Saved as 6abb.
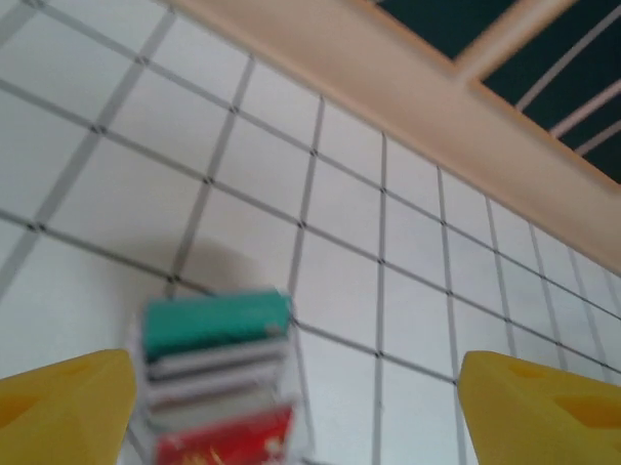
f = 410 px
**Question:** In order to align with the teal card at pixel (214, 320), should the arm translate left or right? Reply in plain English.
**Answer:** Left, no doubt.

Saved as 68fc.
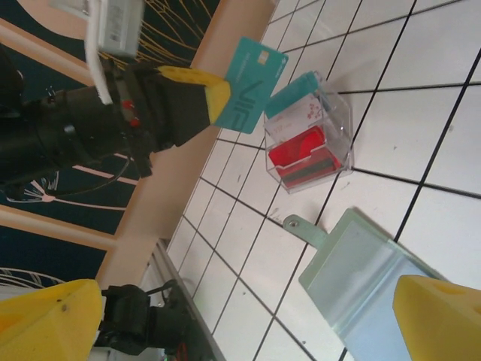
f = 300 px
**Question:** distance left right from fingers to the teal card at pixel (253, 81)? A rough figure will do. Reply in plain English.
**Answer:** Around 9 millimetres to the right.

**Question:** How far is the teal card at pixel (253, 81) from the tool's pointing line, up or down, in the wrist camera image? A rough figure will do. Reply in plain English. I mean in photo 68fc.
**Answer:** Jog 35 millimetres up.

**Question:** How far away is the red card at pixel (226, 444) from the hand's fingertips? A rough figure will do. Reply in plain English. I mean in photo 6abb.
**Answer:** It's 174 millimetres.

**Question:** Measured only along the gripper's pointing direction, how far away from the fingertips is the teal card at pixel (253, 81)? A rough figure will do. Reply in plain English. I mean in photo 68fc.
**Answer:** 218 millimetres more.

